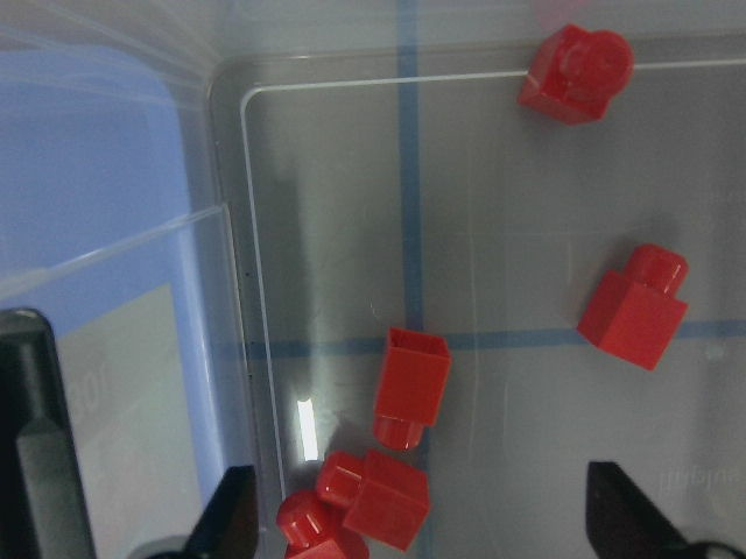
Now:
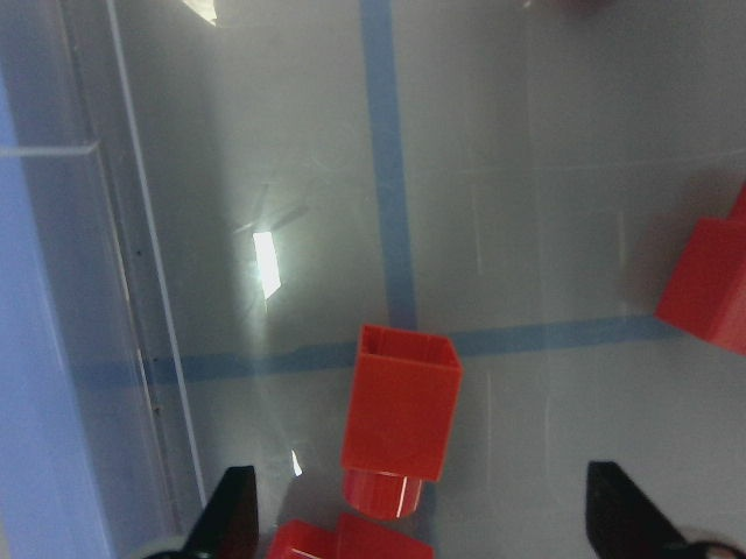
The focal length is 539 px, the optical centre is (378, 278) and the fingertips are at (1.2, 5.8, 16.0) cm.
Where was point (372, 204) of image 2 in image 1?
[399, 251]
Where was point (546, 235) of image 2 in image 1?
[510, 275]
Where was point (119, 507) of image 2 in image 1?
[230, 436]
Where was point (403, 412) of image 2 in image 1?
[413, 382]
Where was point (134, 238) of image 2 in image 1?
[244, 264]
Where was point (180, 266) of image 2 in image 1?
[273, 284]
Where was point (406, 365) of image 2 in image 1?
[416, 353]
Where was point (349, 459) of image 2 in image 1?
[378, 410]
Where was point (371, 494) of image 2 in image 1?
[390, 432]
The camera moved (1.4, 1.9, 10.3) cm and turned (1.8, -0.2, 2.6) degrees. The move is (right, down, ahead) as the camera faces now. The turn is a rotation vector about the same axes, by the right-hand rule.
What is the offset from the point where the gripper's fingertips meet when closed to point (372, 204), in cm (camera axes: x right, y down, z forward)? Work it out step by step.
Same point in image 1: (399, 251)
Lens distortion: small
Without the rotation = (399, 251) rotated by (-1.8, 0.2, -2.6) degrees = (400, 267)
Shift in y = 267 - 204 = 63 px
Pixels from centre = 267 - 278 = -11 px
Depth = (focal length × move down - pixels from centre × move ahead) / shift = (539 × 1.9 - (-11) × 10.3) / 63 = (1024.1 - (-113.3)) / 63 = 1137.4 / 63 = 18.1 cm
Right of the camera = (x - centre x) × depth / focal length = (372 - 378) × 18.1 / 539 = -0.2 cm
Down from the camera = (y - centre y) × depth / focal length = (204 - 278) × 18.1 / 539 = -2.5 cm
From the fingertips = (right, down, depth) - fingertips = (-0.2, -2.5, 18.1) - (1.2, 5.8, 16.0) = (-1.4, -8.3, 2.1) cm
Would the fingertips close on that exact spot? no
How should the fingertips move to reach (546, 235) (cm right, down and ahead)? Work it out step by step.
Same point in image 1: (510, 275)
Lens distortion: small
Without the rotation = (510, 275) rotated by (-1.8, 0.2, -2.6) degrees = (512, 286)
Shift in y = 286 - 235 = 51 px
Pixels from centre = 286 - 278 = 8 px
Depth = (focal length × move down - pixels from centre × move ahead) / shift = (539 × 1.9 - 8 × 10.3) / 51 = (1024.1 - 82.4) / 51 = 941.7 / 51 = 18.5 cm
Right of the camera = (x - centre x) × depth / focal length = (546 - 378) × 18.5 / 539 = 5.8 cm
Down from the camera = (y - centre y) × depth / focal length = (235 - 278) × 18.5 / 539 = -1.5 cm
From the fingertips = (right, down, depth) - fingertips = (5.8, -1.5, 18.5) - (1.2, 5.8, 16.0) = (4.6, -7.3, 2.5) cm
Would the fingertips close on that exact spot? no
